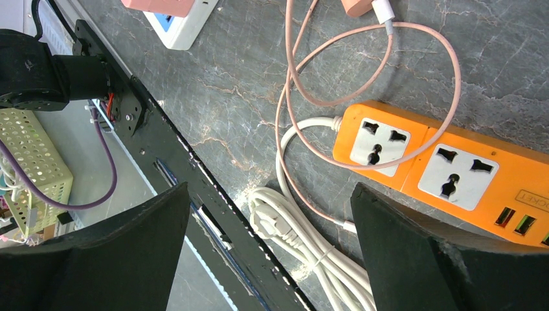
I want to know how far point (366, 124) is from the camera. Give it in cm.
Close to 19.8 centimeters.
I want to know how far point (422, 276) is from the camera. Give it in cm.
Close to 7.9 centimeters.
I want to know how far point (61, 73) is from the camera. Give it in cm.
Close to 36.1 centimeters.
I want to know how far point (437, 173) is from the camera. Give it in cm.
Close to 17.7 centimeters.
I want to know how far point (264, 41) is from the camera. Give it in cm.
Close to 26.2 centimeters.
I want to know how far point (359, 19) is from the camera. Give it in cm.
Close to 21.0 centimeters.
